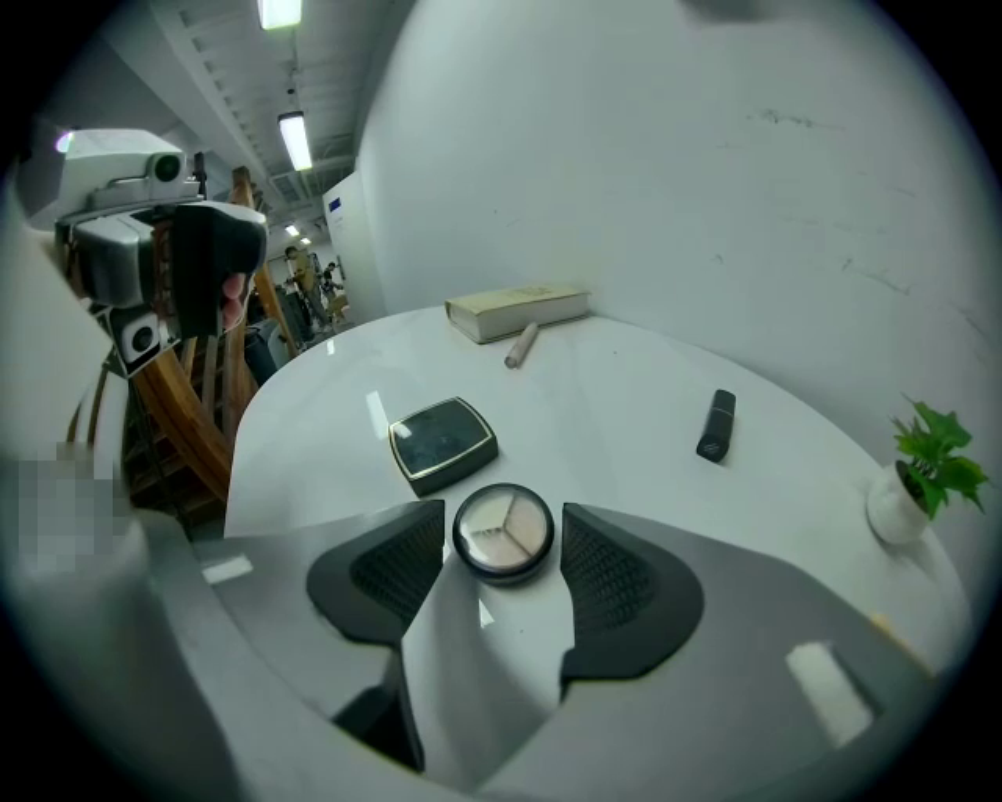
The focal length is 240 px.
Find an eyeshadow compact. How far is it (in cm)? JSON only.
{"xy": [440, 444], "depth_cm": 15.4}
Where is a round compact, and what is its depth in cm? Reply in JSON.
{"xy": [503, 527], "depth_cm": 10.8}
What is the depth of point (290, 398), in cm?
26.7
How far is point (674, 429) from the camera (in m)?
0.168
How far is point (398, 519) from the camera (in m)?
0.072
